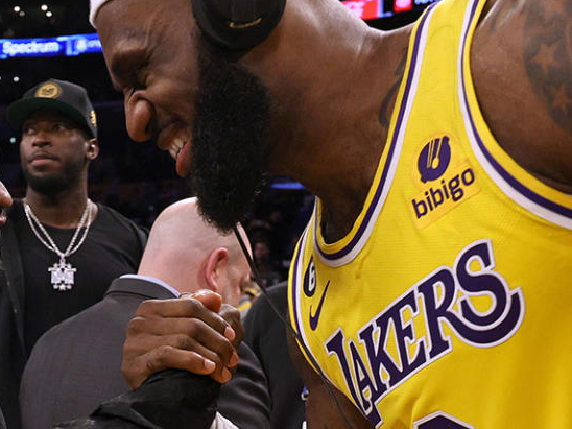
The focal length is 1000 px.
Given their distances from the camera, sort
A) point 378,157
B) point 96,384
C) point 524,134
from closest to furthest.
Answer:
point 524,134
point 378,157
point 96,384

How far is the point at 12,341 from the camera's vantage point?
156 inches

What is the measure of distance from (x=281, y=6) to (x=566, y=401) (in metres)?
0.72

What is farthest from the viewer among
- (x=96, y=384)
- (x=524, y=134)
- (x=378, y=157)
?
(x=96, y=384)

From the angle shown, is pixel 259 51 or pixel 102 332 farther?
pixel 102 332

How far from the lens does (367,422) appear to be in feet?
5.95

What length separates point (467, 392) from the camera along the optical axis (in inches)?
56.8

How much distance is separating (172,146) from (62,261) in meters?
2.70

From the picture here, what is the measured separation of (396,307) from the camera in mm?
1549

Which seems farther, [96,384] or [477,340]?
[96,384]

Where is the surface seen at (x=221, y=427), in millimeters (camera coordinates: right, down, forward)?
(-121, 403, 1878)

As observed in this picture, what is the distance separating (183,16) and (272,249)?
15.2m

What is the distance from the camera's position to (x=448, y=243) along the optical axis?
1.44 m

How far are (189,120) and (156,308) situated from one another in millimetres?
342

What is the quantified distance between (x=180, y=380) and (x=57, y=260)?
8.95 ft

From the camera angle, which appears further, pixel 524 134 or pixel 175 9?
pixel 175 9

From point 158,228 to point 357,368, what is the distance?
1.13 meters

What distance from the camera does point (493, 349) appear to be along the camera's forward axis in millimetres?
1405

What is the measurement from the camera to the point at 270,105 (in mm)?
1618

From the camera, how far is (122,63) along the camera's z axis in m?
1.65

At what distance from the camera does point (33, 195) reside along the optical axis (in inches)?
177

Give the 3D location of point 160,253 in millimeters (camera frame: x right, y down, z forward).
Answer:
(-332, 102, 2620)

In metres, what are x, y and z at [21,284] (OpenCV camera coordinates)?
(-1.11, 0.29, 4.12)
